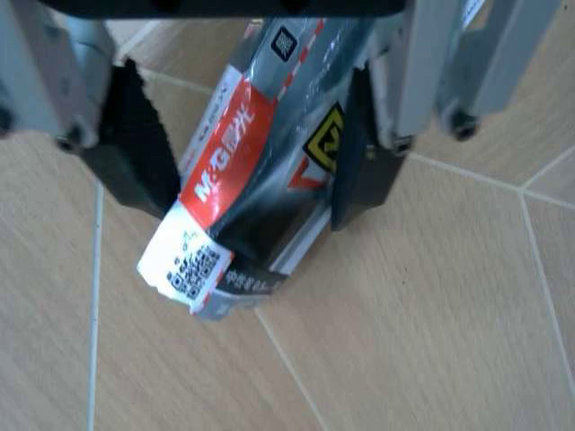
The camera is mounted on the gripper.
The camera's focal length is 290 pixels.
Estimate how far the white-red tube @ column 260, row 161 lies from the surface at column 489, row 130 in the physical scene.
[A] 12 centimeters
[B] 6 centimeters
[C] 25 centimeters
[A]

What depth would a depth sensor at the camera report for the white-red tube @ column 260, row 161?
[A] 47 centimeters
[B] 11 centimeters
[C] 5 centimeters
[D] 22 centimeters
[B]

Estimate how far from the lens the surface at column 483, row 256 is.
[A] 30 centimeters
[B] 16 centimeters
[B]

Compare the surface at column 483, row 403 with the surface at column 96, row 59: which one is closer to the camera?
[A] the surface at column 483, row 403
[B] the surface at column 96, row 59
[B]

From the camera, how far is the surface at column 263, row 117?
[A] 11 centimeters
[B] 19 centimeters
[A]

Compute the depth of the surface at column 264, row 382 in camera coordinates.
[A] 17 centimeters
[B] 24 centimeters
[A]

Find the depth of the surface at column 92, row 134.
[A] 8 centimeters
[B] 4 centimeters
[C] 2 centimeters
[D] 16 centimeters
[A]

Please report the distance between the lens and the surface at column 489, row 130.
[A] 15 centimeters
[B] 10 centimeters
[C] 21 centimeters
[A]

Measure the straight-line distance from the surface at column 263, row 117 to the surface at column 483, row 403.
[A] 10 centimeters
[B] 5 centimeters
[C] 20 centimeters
[C]

